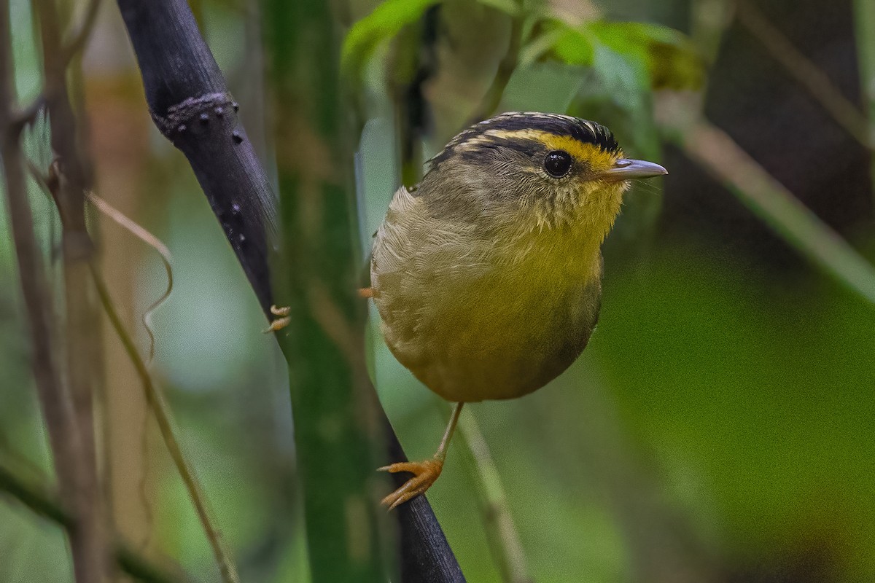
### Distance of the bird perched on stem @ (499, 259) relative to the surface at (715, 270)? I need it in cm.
7.6 cm

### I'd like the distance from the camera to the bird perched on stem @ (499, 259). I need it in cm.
17.4 cm

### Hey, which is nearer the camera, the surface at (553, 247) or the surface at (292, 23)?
The surface at (292, 23)

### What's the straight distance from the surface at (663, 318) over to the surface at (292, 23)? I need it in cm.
14.7 cm

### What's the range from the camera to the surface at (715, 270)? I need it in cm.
23.8 cm

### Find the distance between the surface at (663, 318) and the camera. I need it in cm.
23.6 cm

